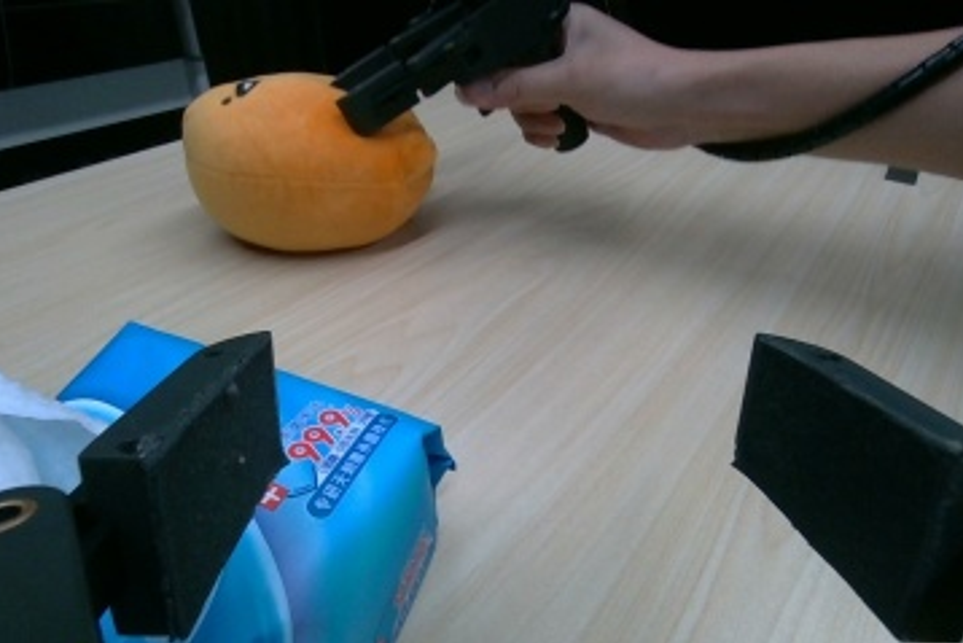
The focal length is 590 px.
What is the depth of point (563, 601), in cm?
18.8
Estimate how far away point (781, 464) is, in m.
0.090
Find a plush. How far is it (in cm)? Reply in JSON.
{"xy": [307, 186], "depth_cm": 32.1}
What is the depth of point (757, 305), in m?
0.322
